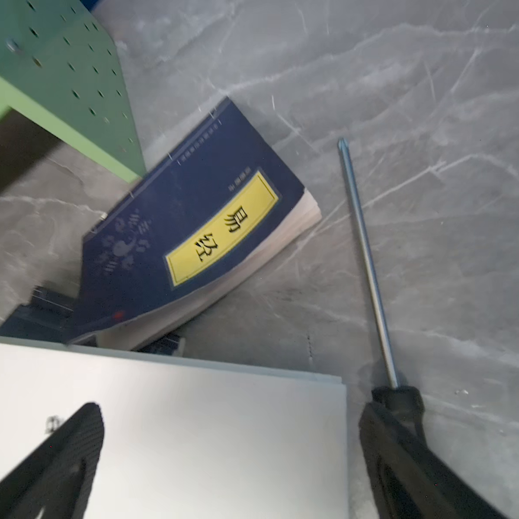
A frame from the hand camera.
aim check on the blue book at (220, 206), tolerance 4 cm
Yes
